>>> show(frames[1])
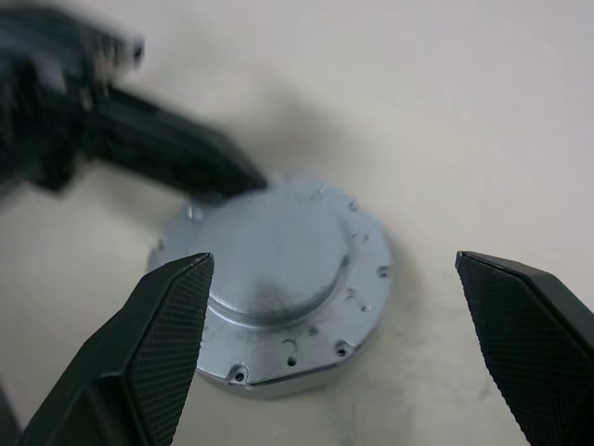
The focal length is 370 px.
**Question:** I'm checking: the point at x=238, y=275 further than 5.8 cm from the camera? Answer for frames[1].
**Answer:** yep

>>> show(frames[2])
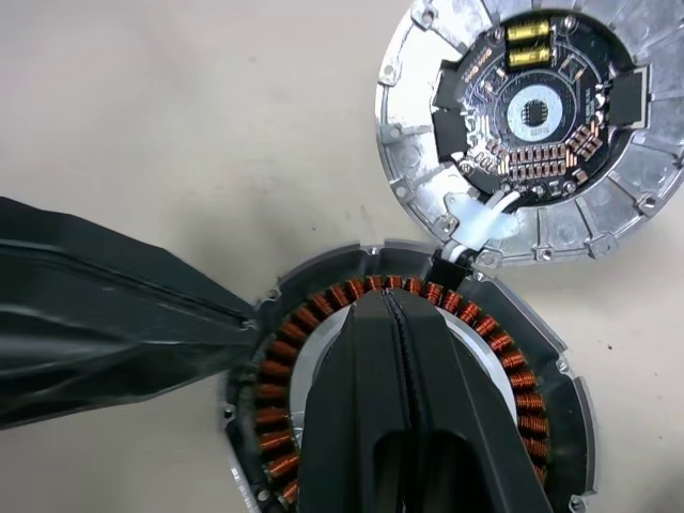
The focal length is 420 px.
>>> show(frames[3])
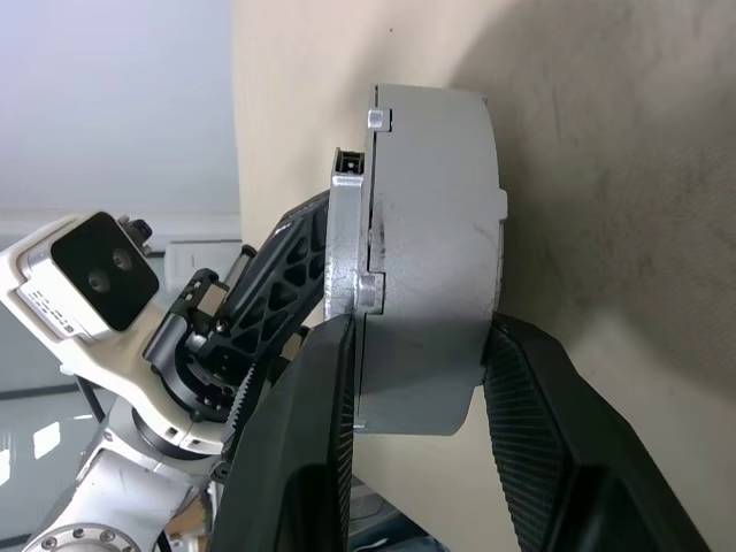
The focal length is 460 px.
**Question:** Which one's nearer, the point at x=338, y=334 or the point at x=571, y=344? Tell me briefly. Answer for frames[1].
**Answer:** That would be the point at x=571, y=344.

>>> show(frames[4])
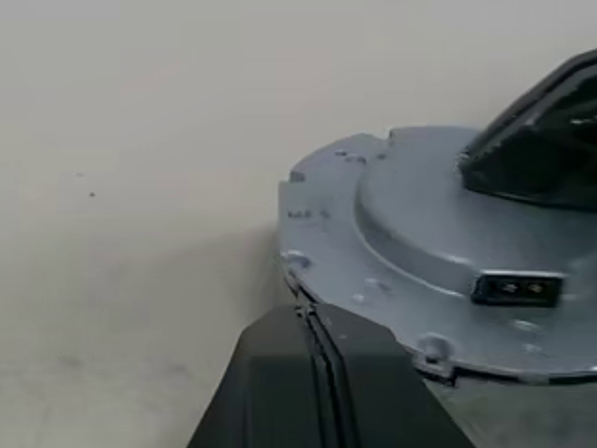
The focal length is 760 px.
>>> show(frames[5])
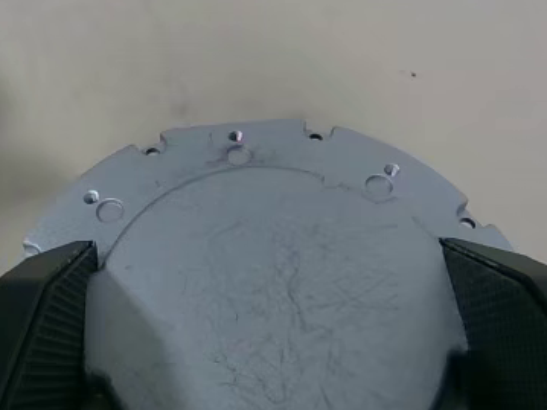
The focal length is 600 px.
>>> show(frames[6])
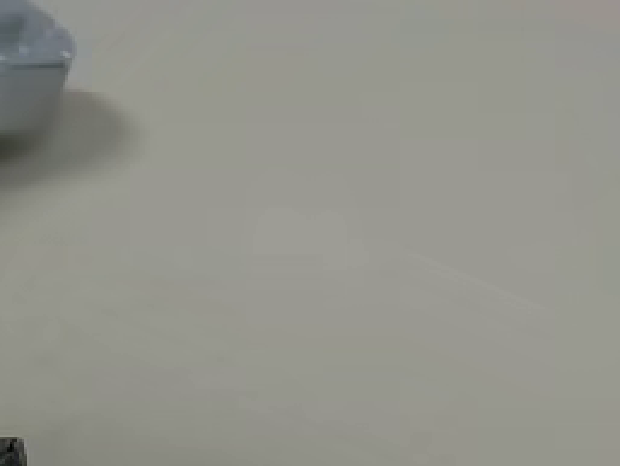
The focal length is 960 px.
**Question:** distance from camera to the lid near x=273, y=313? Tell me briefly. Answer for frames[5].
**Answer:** It's roughly 9.2 cm from the lens.

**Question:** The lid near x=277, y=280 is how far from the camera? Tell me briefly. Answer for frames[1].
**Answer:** About 13.3 cm from the camera.

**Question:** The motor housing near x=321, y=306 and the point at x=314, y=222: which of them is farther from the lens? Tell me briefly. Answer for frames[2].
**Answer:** The point at x=314, y=222 is deeper.

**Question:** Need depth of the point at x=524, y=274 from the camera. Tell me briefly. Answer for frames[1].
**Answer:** I'd estimate 7.4 cm.

